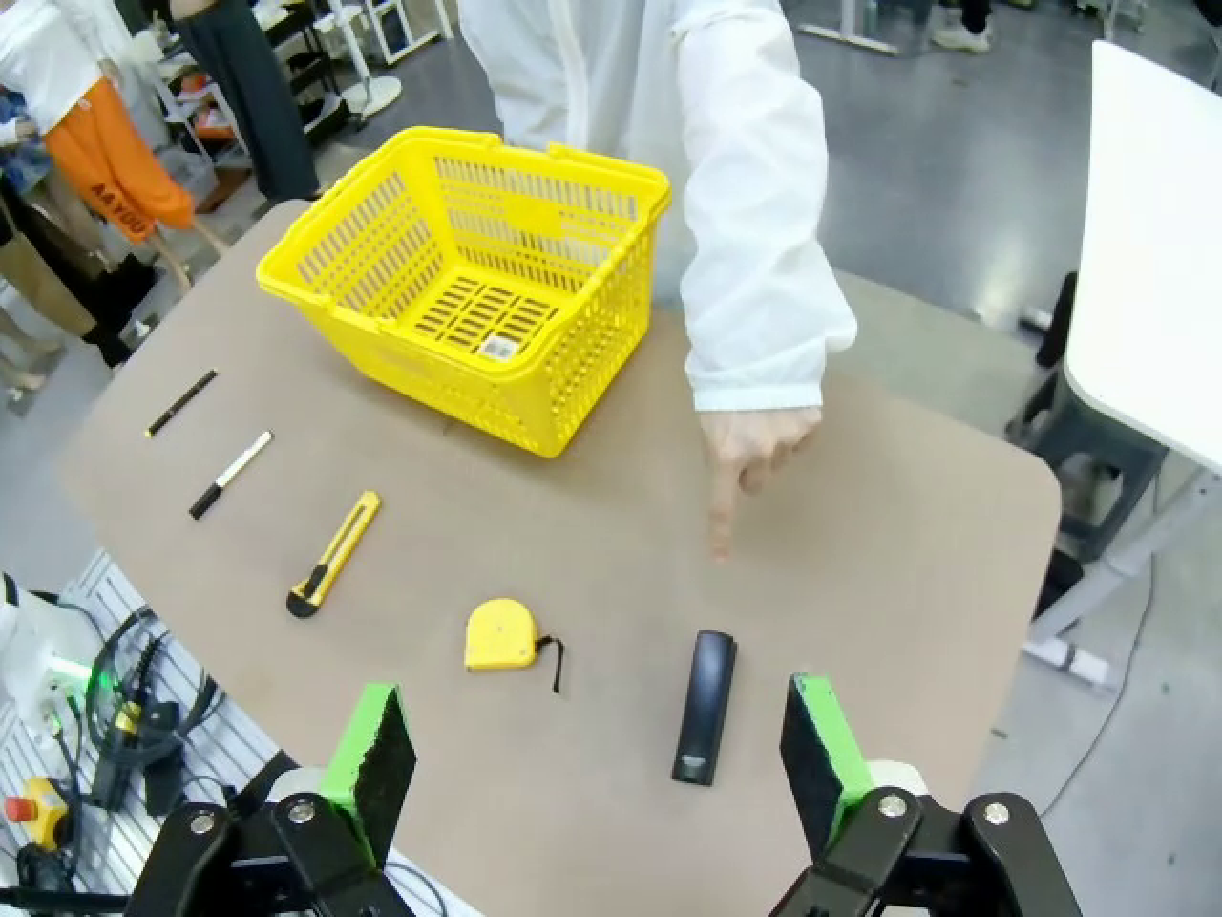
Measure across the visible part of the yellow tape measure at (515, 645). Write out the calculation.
Actual size ≈ 5.6 cm
Edges: (510, 669), (526, 606)
Size in pixels = √((526 - 510)² + (669 - 606)²) = 65 px
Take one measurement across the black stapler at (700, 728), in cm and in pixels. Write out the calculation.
Actual size ≈ 11.9 cm
Edges: (691, 784), (718, 633)
Size in pixels = √((718 - 691)² + (784 - 633)²) = 153 px
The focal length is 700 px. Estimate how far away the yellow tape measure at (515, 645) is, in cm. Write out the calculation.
Distance = focal length · actual size / size in pixels = 700 · 5.6 / 65 = 60.3 cm
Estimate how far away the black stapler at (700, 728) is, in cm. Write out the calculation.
Distance = focal length · actual size / size in pixels = 700 · 11.9 / 153 = 54.4 cm
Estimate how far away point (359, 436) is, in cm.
74.2
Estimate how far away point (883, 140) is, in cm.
212.4
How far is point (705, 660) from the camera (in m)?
0.519
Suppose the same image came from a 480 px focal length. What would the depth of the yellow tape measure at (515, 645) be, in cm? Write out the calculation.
Distance = focal length · actual size / size in pixels = 480 · 5.6 / 65 = 41.4 cm
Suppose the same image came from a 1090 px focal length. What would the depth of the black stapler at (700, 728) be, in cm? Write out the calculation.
Distance = focal length · actual size / size in pixels = 1090 · 11.9 / 153 = 84.8 cm
